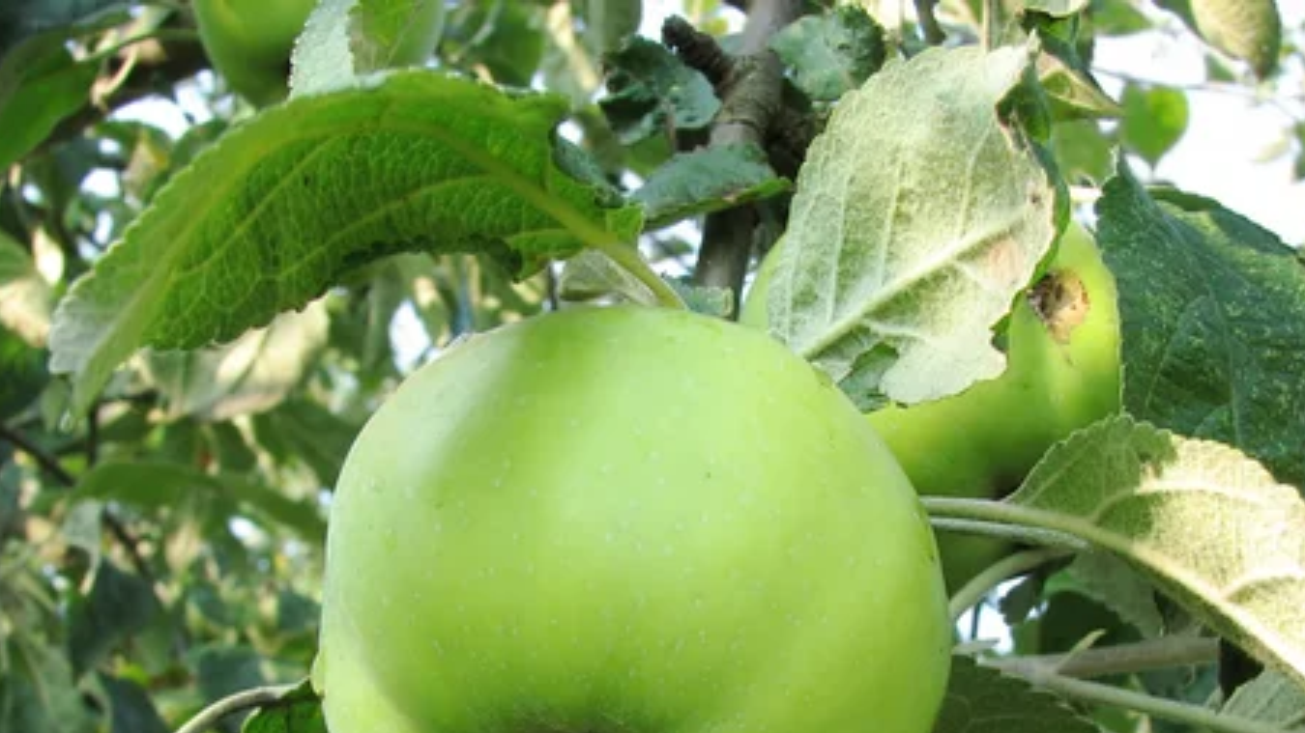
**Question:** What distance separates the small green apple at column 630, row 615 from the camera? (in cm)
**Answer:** Roughly 28.6 cm

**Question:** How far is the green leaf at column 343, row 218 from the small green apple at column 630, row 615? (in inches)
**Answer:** Roughly 2.5 in

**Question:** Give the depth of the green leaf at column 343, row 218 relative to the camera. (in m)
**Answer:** Roughly 0.308 m

